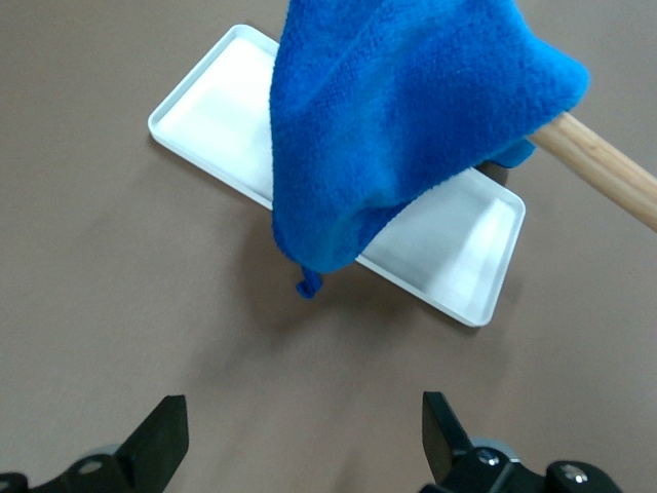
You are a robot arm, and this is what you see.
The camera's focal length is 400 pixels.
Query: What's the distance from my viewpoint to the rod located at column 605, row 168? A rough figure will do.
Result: About 14cm.
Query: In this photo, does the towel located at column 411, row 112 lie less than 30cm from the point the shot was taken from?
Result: Yes.
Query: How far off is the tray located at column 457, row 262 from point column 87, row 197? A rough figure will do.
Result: About 23cm.
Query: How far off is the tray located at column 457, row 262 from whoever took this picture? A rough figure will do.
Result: About 27cm.
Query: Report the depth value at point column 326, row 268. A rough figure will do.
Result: About 18cm.
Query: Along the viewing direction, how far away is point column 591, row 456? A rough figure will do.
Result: About 25cm.
